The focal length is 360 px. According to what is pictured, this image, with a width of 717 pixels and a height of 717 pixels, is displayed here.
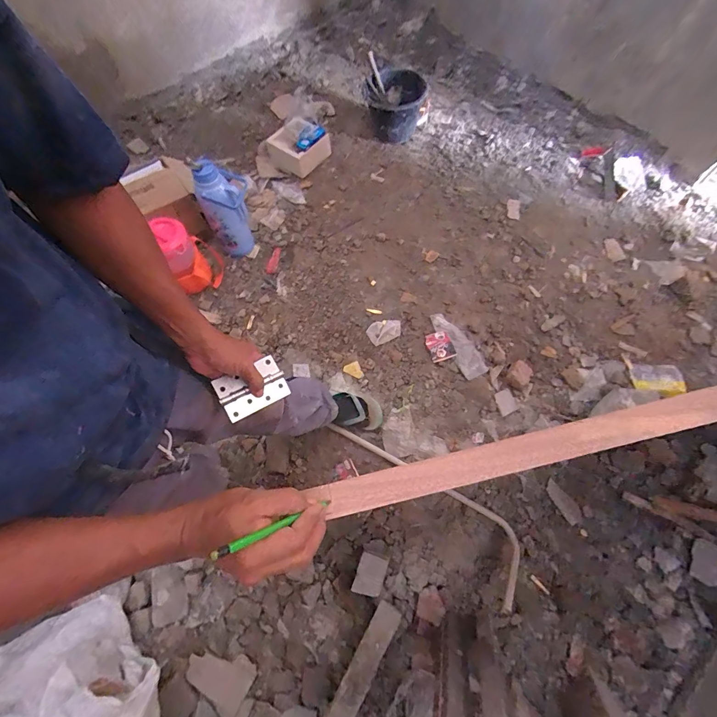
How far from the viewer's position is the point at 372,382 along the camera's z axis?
1.270 metres

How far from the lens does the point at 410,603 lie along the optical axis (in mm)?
1005

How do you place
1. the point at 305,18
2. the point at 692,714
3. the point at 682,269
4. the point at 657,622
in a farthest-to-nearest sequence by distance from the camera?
the point at 305,18 → the point at 682,269 → the point at 657,622 → the point at 692,714

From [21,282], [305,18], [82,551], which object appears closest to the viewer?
[21,282]

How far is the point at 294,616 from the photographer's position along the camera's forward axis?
3.306 feet

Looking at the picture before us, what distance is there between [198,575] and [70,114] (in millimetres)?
1136

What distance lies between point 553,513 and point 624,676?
373mm

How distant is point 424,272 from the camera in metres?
1.401

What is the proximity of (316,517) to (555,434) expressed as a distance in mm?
266

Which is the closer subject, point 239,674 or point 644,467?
point 239,674

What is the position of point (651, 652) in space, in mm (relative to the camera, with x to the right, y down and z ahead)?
(727, 729, 899)

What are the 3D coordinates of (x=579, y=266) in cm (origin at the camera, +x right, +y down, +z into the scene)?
(83.1, -34.7, 135.8)

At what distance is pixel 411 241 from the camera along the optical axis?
56.79 inches

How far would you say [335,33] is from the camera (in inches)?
65.17

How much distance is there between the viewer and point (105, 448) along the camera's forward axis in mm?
395

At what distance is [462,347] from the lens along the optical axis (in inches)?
50.97

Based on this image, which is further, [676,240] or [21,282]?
[676,240]

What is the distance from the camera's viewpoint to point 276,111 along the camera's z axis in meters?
1.620

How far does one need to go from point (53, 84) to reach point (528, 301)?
1381 millimetres

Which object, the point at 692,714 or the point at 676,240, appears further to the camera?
the point at 676,240

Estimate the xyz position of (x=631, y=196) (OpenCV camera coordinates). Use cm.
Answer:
(106.0, -62.9, 140.6)

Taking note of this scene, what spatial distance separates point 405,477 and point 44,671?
1.147m

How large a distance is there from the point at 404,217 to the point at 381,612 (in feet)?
4.456
